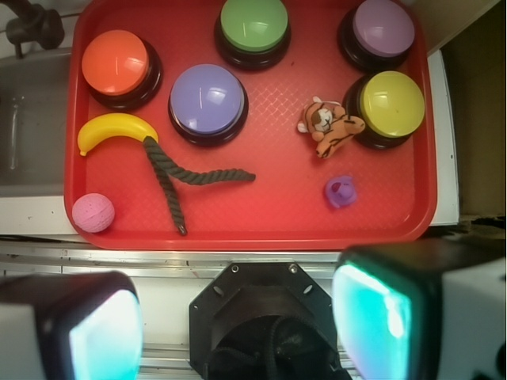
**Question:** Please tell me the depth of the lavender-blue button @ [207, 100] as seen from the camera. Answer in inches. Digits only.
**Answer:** 10.2

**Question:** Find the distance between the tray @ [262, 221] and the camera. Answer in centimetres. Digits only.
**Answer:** 29.1

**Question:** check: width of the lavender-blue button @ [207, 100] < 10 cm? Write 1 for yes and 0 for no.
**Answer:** 1

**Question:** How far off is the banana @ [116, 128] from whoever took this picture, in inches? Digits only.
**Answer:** 10.8

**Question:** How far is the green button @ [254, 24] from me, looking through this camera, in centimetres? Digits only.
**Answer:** 26.9

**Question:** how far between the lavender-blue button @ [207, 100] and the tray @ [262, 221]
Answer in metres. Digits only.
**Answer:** 0.140

